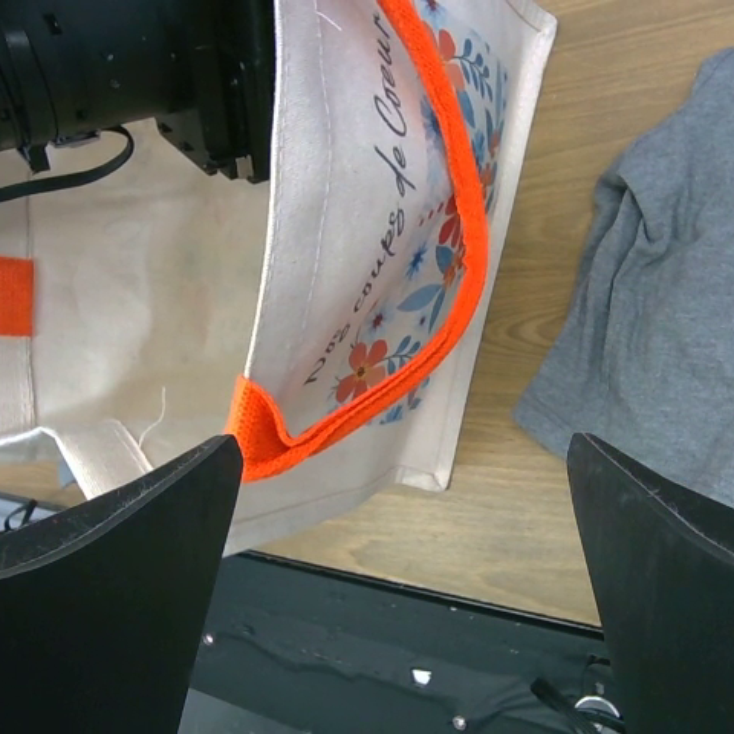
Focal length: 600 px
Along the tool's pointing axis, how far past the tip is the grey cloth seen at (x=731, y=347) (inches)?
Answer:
5.0
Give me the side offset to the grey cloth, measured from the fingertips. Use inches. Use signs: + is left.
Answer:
-6.6
